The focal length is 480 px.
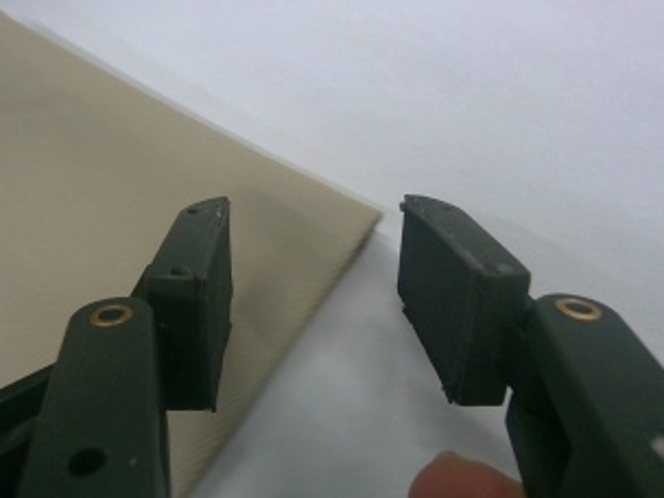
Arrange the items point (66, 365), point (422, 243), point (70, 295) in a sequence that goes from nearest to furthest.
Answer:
point (66, 365) < point (422, 243) < point (70, 295)

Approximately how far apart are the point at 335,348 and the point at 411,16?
0.372 feet

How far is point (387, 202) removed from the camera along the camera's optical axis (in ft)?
0.427

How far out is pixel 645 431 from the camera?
0.052 metres

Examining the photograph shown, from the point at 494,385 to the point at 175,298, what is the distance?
2.04 inches

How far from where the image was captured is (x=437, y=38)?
0.154 meters

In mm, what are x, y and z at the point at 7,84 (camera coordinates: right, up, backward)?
(-110, 56, -149)

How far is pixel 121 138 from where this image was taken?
0.138m

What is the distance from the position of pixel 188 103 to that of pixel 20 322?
8.2 centimetres

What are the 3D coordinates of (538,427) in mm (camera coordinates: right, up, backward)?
(28, -25, -69)

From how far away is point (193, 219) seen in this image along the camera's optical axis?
0.296 ft

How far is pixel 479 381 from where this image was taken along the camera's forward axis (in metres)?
0.077

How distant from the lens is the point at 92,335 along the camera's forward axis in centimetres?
6.4

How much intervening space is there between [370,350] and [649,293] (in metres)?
0.065

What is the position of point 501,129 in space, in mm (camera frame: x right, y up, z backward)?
(47, 33, -138)

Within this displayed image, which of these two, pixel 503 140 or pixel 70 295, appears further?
pixel 503 140

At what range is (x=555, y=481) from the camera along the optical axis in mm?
63

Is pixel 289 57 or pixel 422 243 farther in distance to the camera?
pixel 289 57

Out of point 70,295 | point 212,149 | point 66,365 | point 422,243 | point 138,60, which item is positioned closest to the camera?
point 66,365

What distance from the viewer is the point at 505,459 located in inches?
3.78

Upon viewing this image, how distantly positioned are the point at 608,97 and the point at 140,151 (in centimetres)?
13.4

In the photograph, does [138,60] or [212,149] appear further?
[138,60]

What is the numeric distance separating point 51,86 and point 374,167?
0.112 m
